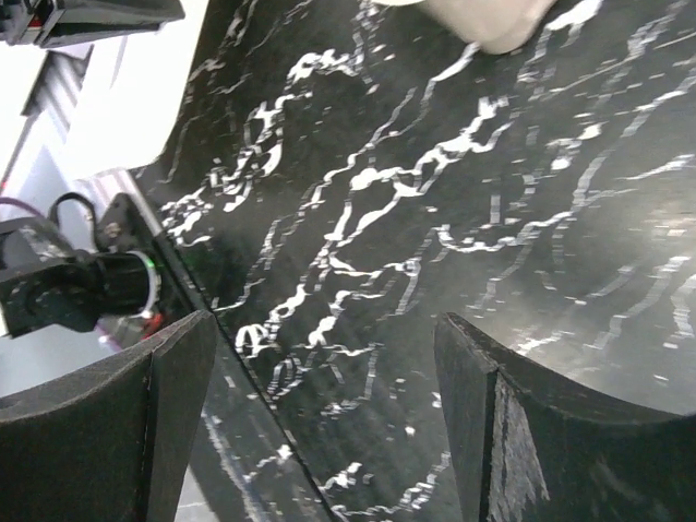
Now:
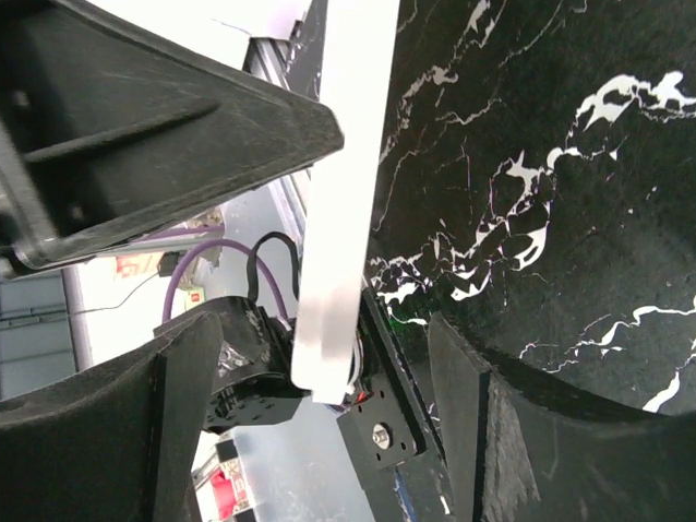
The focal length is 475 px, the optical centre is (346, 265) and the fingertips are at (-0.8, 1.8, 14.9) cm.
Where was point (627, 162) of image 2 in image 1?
[314, 97]
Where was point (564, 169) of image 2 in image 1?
[287, 107]
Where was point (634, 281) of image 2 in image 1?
[324, 159]
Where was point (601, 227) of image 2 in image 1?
[306, 135]
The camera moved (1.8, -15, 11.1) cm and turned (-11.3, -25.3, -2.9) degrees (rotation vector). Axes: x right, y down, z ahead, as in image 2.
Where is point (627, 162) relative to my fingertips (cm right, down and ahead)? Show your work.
Same point in image 1: (314, 97)
Lens distortion: small
Without the rotation = (314, 97) rotated by (11.3, 25.3, 2.9) degrees = (555, -34)
Disparity in y = -34 − 162 = -196 px
Pixels from centre = -34 − 265 = -299 px
Depth = (focal length × move down − pixels from centre × move ahead) / disparity = (475 × (-15) − (-299) × 11.1) / (-196) = (-7125 − (-3318.9)) / (-196) = -3806.1 / (-196) = 19.4 cm
Right of the camera ≈ 11.6 cm
Down from the camera ≈ -4.3 cm
Offset = (right, down, depth) − fingertips = (11.6, -4.3, 19.4) − (-0.8, 1.8, 14.9) = (12.4, -6.1, 4.5) cm
Is that point where the fingertips would close? no
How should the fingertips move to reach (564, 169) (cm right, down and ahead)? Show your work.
Same point in image 1: (287, 107)
Lens distortion: small
Without the rotation = (287, 107) rotated by (11.3, 25.3, 2.9) degrees = (520, -16)
Disparity in y = -16 − 169 = -185 px
Pixels from centre = -16 − 265 = -281 px
Depth = (focal length × move down − pixels from centre × move ahead) / disparity = (475 × (-15) − (-281) × 11.1) / (-185) = (-7125 − (-3119.1)) / (-185) = -4005.9 / (-185) = 21.7 cm
Right of the camera = (x − centre x) × depth / focal length = (564 − 346) × 21.7 / 475 = 10.0 cm
Down from the camera = (y − centre y) × depth / focal length = (169 − 265) × 21.7 / 475 = -4.4 cm
Offset = (right, down, depth) − fingertips = (10.0, -4.4, 21.7) − (-0.8, 1.8, 14.9) = (10.8, -6.2, 6.8) cm
Is that point where the fingertips would close? no
